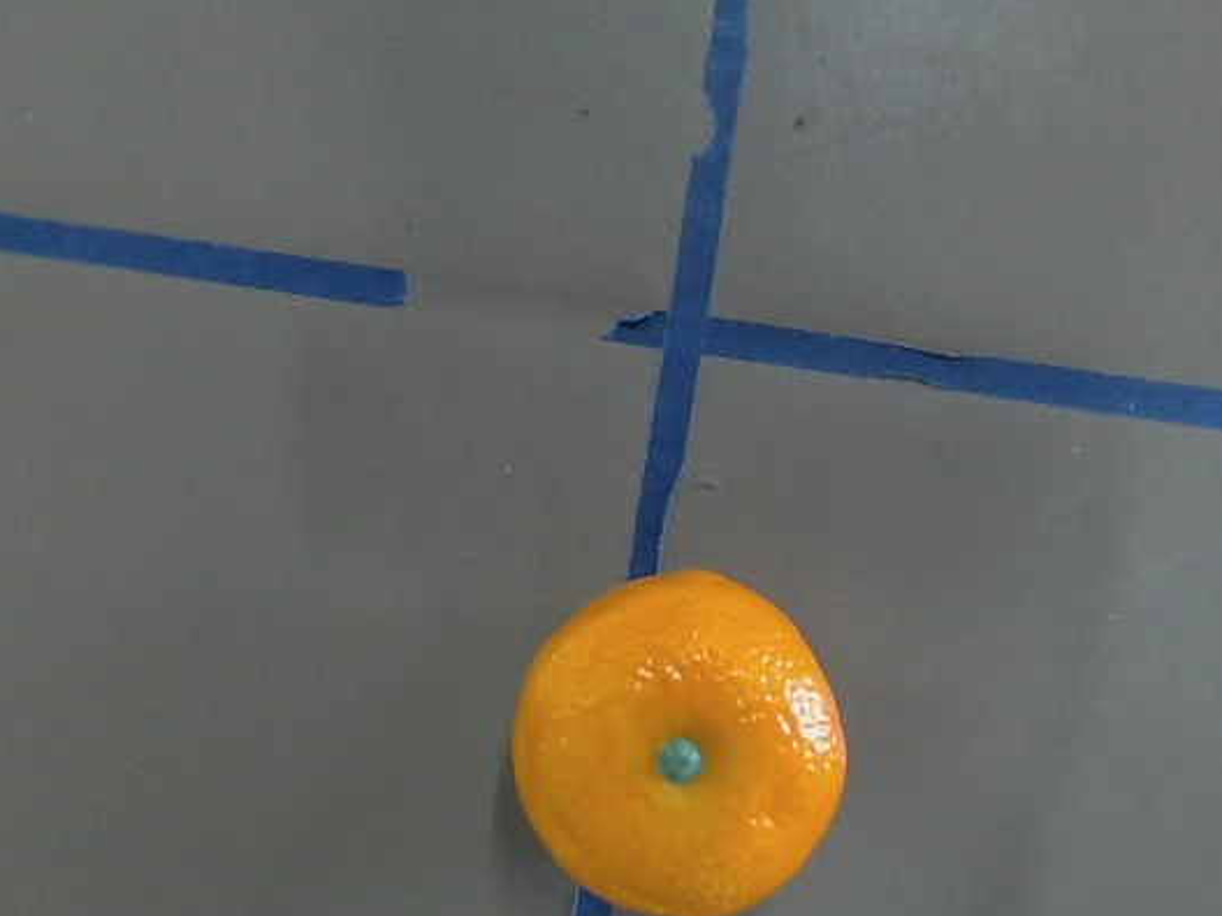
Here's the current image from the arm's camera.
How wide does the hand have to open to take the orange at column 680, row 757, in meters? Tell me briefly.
The span of the orange at column 680, row 757 from edge to edge is 0.069m.
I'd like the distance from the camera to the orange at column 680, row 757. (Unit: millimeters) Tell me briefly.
The z-distance from the camera to the orange at column 680, row 757 is 214mm.
